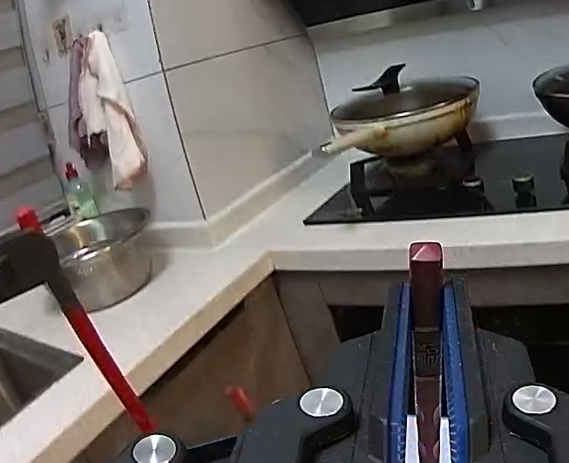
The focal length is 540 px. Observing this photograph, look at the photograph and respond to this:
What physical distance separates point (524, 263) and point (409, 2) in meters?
0.733

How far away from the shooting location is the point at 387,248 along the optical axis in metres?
0.866

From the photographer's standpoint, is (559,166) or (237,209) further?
(237,209)

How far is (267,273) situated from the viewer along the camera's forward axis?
1.001m

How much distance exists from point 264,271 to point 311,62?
677 mm

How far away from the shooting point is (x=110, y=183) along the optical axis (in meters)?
1.165

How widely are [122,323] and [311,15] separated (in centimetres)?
88.9

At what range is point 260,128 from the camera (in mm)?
1230

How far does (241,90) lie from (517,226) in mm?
675

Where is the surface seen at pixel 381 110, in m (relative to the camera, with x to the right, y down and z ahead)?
(0.187, -0.237, 1.029)

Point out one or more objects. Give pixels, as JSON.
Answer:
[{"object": "dark maroon chopstick", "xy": [428, 363]}]

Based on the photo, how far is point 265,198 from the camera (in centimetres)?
122.7

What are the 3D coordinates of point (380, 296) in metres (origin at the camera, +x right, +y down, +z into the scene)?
(0.165, 0.115, 0.934)

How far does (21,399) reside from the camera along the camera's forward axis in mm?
932

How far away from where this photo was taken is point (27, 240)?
0.559ft

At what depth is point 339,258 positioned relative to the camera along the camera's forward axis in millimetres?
927

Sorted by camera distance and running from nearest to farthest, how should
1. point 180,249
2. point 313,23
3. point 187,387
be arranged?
point 187,387, point 180,249, point 313,23

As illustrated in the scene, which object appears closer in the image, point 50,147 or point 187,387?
point 187,387
